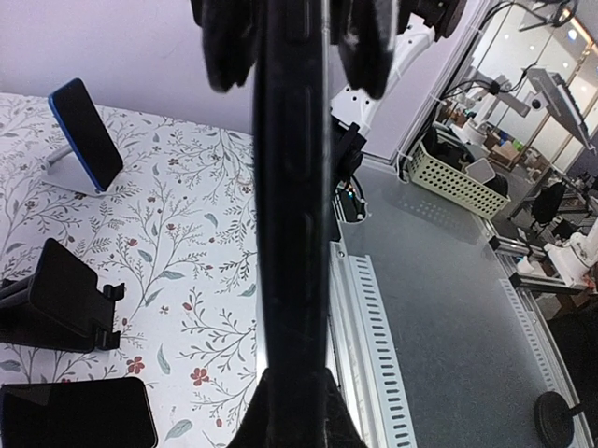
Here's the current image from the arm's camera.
<question>Camera distance of the point at (33, 129) (mm)? Format: JSON</question>
<answer>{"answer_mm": 418}</answer>
<question>depth from camera for the point at (20, 259)
Answer in mm. Format: JSON</question>
<answer>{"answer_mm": 270}</answer>
<question>Where along the depth axis is the point at (101, 431), counting from the camera (mm)? Format: JSON</question>
<answer>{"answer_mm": 192}</answer>
<question>Which of the point at (552, 125) and the point at (405, 290) is the camera farther from? Format: JSON</question>
<answer>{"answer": "point at (552, 125)"}</answer>
<question>From the viewpoint of this shot, is the point at (448, 49) under 1000 mm away? Format: JSON</question>
<answer>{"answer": true}</answer>
